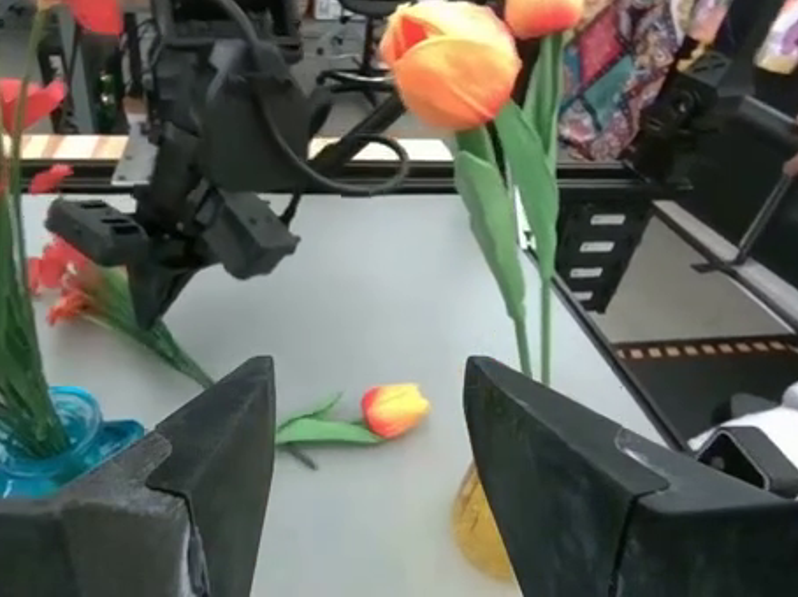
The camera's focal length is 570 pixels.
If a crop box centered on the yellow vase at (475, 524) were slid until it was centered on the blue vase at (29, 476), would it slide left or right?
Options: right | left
left
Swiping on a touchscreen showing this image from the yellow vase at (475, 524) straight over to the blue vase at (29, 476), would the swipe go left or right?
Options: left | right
left
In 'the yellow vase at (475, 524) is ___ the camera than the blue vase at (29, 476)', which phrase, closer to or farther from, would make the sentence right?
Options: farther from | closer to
farther from
